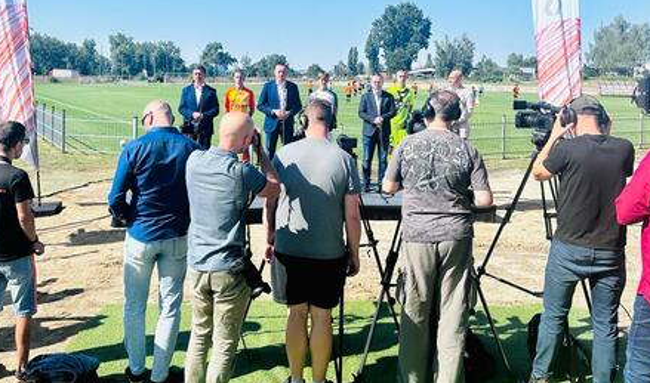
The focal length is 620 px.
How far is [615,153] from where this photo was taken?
408cm

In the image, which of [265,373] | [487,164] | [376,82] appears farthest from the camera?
[487,164]

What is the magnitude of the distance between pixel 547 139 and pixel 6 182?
3.92 m

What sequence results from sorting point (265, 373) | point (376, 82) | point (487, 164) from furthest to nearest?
point (487, 164) → point (376, 82) → point (265, 373)

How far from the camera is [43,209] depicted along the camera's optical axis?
7961 millimetres

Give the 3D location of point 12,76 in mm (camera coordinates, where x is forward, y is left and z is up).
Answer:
(8045, 4153, 1535)

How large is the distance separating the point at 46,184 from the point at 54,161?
314cm

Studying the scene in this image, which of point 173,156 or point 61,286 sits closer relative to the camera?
point 173,156

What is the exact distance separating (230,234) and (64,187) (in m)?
9.98

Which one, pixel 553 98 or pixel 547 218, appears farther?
pixel 553 98

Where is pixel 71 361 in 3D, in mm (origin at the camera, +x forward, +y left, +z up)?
(4413, 1806, -1212)

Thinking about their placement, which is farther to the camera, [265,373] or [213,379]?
[265,373]

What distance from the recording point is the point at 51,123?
19.5 m

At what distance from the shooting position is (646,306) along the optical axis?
3453mm

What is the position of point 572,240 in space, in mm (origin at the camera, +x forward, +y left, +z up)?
(4190, -1663, -326)

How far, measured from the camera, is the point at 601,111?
416cm

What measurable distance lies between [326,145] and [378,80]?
6.37 meters

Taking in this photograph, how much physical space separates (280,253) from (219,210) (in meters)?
0.64

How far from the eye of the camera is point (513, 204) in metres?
4.91

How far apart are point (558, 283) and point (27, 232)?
3756 mm

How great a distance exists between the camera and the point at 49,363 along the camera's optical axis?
4.37 meters

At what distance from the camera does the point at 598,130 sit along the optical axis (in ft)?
13.8

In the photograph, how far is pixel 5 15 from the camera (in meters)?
7.96
